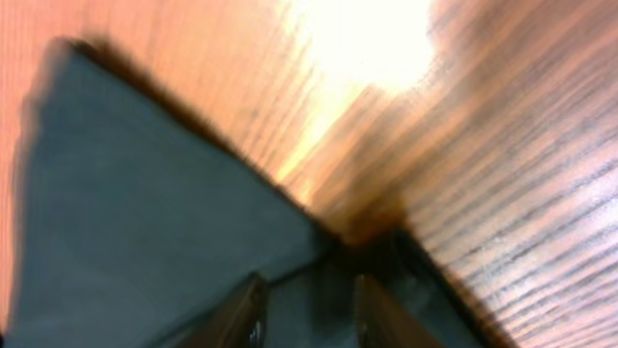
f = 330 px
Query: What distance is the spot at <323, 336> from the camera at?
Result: Relative to the camera, the spot at <323, 336> sits at a depth of 5.1 in.
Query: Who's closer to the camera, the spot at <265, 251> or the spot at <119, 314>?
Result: Checking the spot at <265, 251> against the spot at <119, 314>, the one with less depth is the spot at <265, 251>.
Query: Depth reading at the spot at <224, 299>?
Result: The estimated depth of the spot at <224, 299> from the camera is 6.3 in.
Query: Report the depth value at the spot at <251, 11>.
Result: From the lens, the spot at <251, 11> is about 4.0 in away.
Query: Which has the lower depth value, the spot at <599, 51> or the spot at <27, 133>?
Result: Checking the spot at <599, 51> against the spot at <27, 133>, the one with less depth is the spot at <599, 51>.
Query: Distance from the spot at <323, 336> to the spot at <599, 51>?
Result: The spot at <599, 51> and the spot at <323, 336> are 4.9 in apart.
